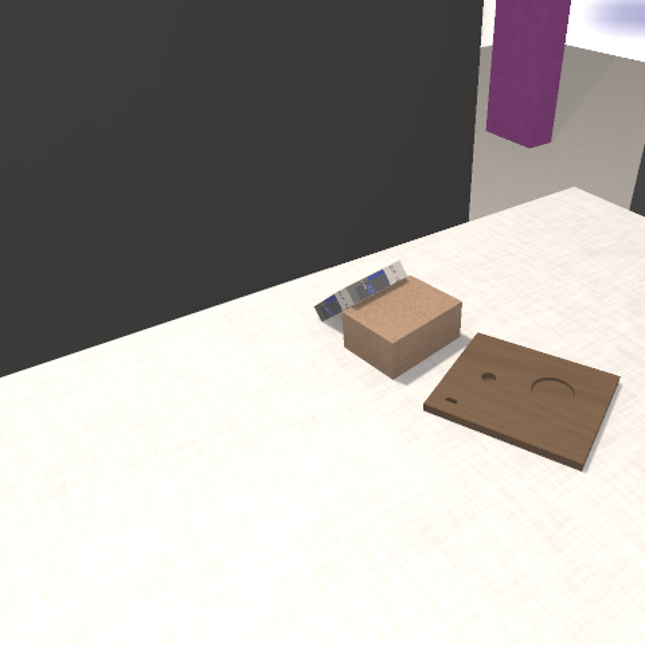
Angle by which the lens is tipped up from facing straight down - 55 deg
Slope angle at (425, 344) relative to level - 90 deg
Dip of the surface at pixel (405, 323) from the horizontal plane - 0 deg
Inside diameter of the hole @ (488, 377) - 13 mm
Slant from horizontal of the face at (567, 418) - 0 deg
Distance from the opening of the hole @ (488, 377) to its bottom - 6 mm
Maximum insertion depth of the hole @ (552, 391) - 3 mm
